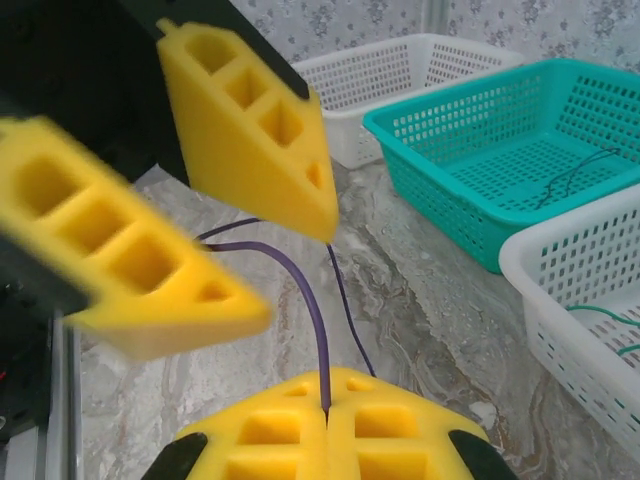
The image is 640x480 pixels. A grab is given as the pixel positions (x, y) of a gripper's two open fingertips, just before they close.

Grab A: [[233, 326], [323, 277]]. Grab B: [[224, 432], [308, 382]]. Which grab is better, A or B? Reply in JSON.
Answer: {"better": "A", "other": "finger_hits_object"}

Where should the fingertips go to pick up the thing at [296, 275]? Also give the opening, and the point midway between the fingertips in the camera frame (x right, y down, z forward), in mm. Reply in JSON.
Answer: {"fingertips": [[255, 326], [318, 291]], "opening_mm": 28, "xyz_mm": [-13, 26, 151]}

